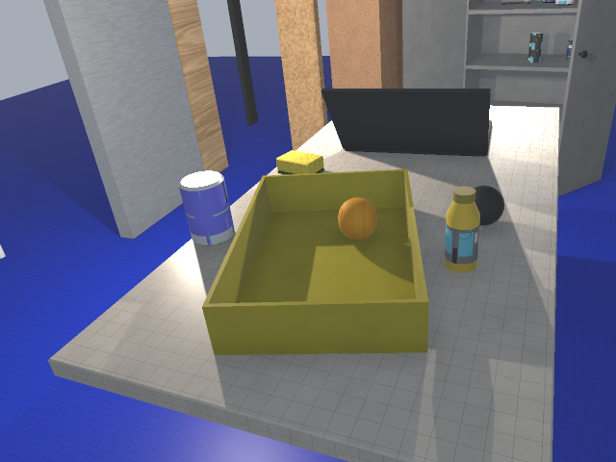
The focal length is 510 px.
Question: The ball at <489, 204> is how far from the camera? Use millimetres. Answer in JSON.
Answer: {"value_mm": 794}

Question: How far back from the lens is the surface at <296, 24>? Use millimetres. Answer in JSON.
Answer: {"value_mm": 2462}

Question: The bottle at <462, 231> and the can at <207, 208>: distance? Use millimetres. Answer in JSON.
Answer: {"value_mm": 404}

Question: The laptop at <412, 120> from the ball at <489, 204>, distance? Use millimetres. Answer in JSON.
Answer: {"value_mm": 318}

Question: Looking at this photo, what's the depth of the bottle at <462, 231>? Use millimetres. Answer in JSON.
Answer: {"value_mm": 693}

